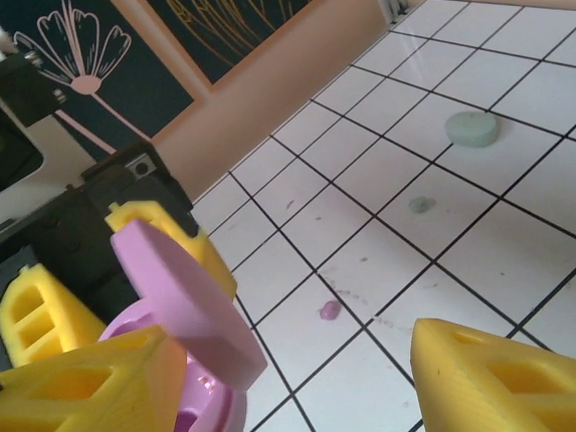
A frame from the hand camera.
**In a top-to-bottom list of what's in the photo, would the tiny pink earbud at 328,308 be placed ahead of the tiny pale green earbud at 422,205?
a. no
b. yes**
a

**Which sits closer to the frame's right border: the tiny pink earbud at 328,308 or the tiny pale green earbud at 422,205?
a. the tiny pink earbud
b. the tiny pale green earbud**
b

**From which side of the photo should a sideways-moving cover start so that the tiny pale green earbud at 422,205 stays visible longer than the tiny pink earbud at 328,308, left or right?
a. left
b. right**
a

